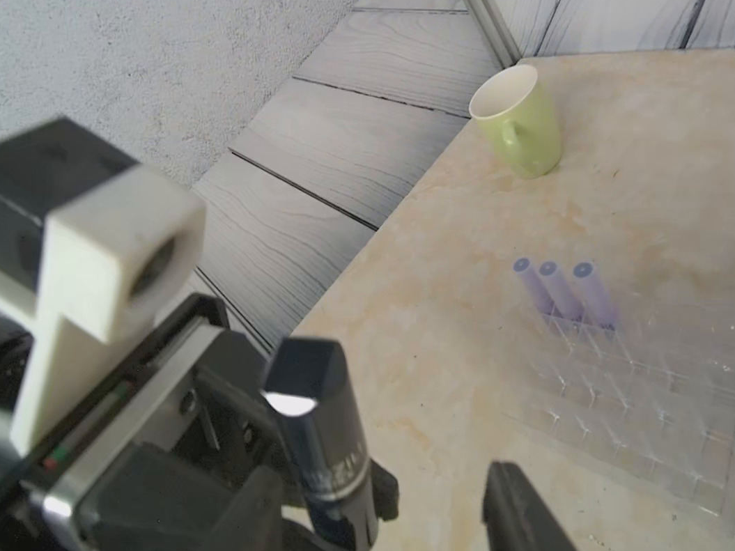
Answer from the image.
<question>How far does the organizer at [646, 391] sit to either side of the jaws, in inches? Round it.</question>
<answer>Right by 7 inches.</answer>
<question>How far does the organizer at [646, 391] lie from the point of view of this shot, in inches? Round it.</question>
<answer>13 inches.</answer>
